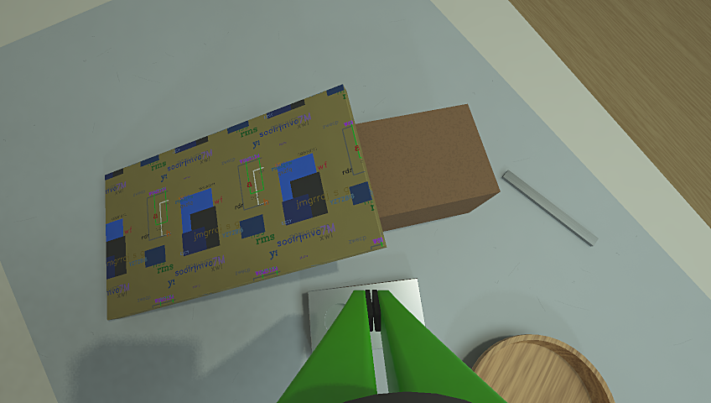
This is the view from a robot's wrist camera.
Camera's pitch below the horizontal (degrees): 73°
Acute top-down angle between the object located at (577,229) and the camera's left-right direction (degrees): 41°
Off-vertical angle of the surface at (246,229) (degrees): 71°
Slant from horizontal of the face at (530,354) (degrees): 0°
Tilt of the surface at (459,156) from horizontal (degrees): 0°
